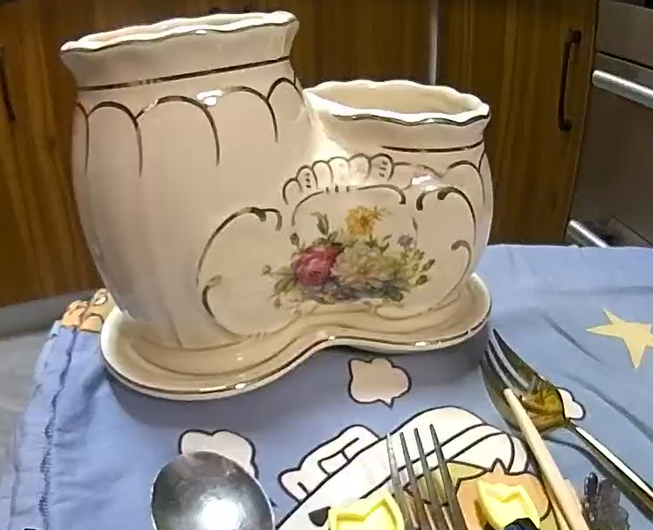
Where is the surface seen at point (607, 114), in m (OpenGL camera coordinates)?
(0.367, 0.214, -0.633)

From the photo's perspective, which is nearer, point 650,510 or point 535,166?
point 650,510

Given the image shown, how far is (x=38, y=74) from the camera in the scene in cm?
86.8

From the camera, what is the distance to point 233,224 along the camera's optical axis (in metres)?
0.174

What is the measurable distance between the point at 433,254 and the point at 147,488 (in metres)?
0.141

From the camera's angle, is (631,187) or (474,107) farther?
(631,187)

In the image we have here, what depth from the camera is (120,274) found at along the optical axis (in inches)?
7.29

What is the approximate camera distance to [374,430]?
0.699ft

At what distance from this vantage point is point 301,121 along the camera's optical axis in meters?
0.188

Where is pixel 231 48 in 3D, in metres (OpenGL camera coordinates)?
(-0.027, 0.067, -0.156)

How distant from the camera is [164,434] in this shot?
0.204 meters

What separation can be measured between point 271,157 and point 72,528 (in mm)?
145

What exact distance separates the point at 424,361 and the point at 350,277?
0.066 meters

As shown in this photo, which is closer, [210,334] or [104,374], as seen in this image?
[210,334]

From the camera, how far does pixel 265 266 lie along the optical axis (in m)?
0.189

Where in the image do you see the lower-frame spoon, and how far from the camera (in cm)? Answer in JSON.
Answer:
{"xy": [213, 517], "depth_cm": 16.1}

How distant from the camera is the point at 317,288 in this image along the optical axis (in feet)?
0.704

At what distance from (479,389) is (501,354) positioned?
0.75 inches
